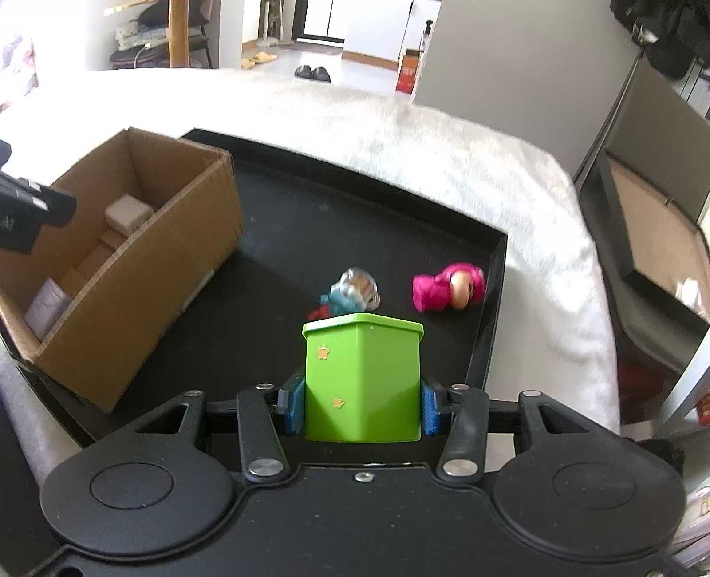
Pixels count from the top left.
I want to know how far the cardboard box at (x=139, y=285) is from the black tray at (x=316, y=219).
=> About 0.183m.
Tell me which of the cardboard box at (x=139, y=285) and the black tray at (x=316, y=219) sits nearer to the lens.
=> The nearer one is the cardboard box.
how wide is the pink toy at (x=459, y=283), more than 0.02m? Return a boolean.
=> true
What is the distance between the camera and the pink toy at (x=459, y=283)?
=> Roughly 0.251m from the viewpoint.
